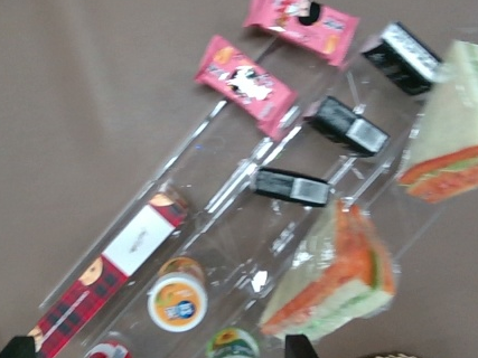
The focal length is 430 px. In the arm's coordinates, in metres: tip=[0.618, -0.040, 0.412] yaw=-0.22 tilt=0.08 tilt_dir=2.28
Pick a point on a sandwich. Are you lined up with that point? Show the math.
Sandwich: pixel (476, 135)
Spot straight below the gripper: (207, 207)
Error right in the image: about 0.209 m
Error up in the image: about 0.078 m
Image right, in the arm's axes = (cos(yaw), sin(yaw)) = (cos(-0.22), sin(-0.22)) = (0.976, -0.218)
Image up, in the arm's axes = (-sin(yaw), cos(yaw)) = (0.218, 0.976)
Move = error right * image right + error up * image up = 0.209 * (0.976, -0.218) + 0.078 * (0.218, 0.976) = (0.221, 0.031) m
New position = tip + move = (0.618, -0.040) + (0.221, 0.031) = (0.839, -0.009) m
Distance to move = sqrt(0.221^2 + 0.031^2) = 0.223 m
Lined up (within 0.02 m)? 0.223 >= 0.02, so no
